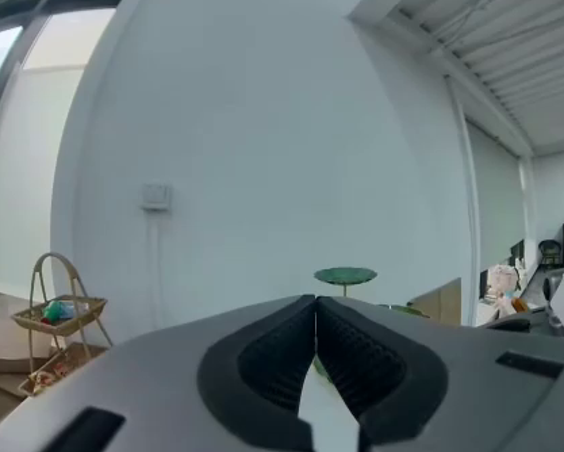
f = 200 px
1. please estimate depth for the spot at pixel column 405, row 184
The estimated depth of the spot at pixel column 405, row 184 from the camera is 37.0 in.
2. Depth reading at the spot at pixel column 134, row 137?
The spot at pixel column 134, row 137 sits 22.6 in from the camera.
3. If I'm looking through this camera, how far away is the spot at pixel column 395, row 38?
Relative to the camera, the spot at pixel column 395, row 38 sits at a depth of 37.3 in.
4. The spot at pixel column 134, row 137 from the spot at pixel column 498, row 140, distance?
The actual distance between the spot at pixel column 134, row 137 and the spot at pixel column 498, row 140 is close to 167.2 in.
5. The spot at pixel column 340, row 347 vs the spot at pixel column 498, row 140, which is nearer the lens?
Of the spot at pixel column 498, row 140 and the spot at pixel column 340, row 347, the one nearer the lens is the spot at pixel column 340, row 347.
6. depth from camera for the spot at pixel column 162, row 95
Along the camera's viewing axis, the spot at pixel column 162, row 95 is 23.2 in out.
